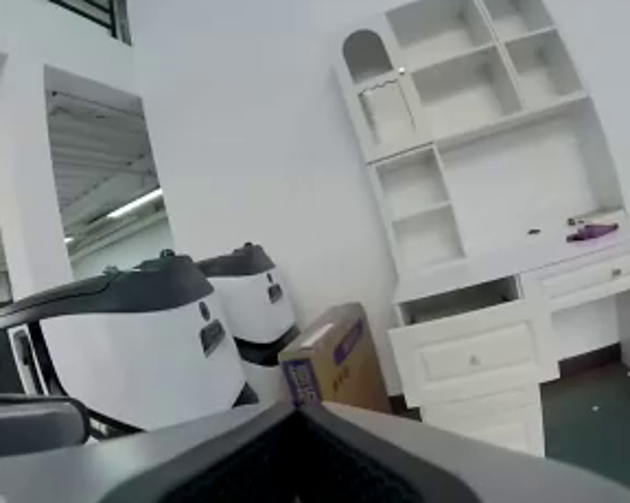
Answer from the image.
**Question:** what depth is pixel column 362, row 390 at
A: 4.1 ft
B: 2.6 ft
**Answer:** A: 4.1 ft

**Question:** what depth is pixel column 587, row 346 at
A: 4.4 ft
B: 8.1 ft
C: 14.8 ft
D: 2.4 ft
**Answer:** A: 4.4 ft

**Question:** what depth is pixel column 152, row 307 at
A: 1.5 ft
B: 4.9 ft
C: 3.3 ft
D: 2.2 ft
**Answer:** D: 2.2 ft

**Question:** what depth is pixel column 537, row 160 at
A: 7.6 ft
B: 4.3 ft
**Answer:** B: 4.3 ft

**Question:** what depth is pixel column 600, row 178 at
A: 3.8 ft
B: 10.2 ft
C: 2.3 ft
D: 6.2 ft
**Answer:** A: 3.8 ft

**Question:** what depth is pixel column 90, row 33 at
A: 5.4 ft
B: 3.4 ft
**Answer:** A: 5.4 ft

